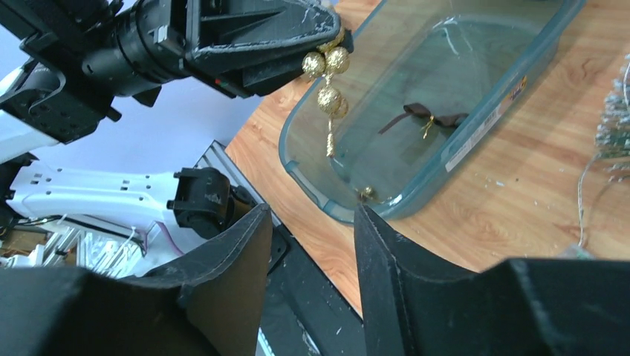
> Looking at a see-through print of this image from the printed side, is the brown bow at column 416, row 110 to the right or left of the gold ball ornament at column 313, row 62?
Right
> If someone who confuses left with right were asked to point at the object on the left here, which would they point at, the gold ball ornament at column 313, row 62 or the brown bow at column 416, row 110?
The brown bow
